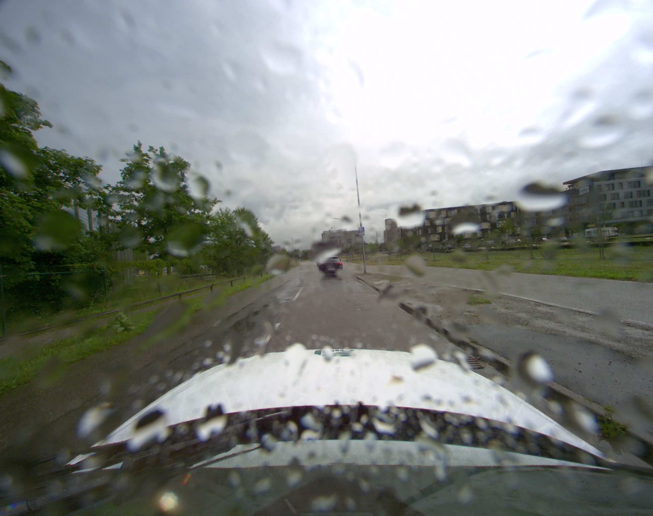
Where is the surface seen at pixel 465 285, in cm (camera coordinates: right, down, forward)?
(477, 103, 868)

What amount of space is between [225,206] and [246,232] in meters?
4.30

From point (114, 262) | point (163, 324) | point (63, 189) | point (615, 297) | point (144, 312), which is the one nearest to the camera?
point (615, 297)

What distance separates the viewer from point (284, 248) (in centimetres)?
7733

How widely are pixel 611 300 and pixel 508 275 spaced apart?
4.62 m

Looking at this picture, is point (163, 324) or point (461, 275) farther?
point (461, 275)

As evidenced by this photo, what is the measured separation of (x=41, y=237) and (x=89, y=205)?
17.5 feet

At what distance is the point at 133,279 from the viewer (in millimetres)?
10039

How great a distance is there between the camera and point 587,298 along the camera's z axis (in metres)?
5.34

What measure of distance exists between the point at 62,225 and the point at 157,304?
5820 mm

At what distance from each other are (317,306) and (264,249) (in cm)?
3853

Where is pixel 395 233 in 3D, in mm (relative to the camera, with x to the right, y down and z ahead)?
(4732, -1707, 18039)

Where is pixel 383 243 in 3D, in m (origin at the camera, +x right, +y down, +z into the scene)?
(3.92, -0.96, 18.25)

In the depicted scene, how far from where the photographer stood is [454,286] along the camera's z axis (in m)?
8.79

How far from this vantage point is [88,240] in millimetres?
11156

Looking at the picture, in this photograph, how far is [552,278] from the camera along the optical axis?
776cm

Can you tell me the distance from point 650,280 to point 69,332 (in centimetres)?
1445

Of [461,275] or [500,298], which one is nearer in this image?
[500,298]

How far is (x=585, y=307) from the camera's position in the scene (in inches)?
191

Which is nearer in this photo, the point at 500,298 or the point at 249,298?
the point at 500,298

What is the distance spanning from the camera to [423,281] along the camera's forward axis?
10977mm

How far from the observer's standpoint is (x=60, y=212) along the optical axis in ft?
30.6

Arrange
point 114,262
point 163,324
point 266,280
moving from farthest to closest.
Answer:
point 266,280
point 114,262
point 163,324
